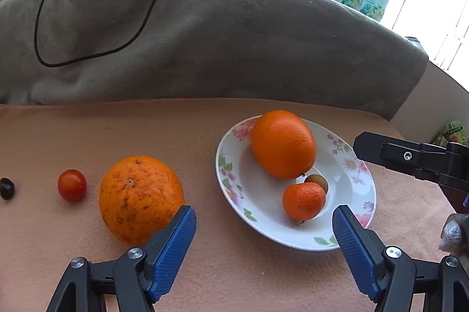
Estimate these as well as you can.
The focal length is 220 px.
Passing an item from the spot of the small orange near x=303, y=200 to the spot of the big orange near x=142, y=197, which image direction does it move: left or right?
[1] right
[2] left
[2]
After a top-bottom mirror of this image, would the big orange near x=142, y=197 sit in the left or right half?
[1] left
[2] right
[1]
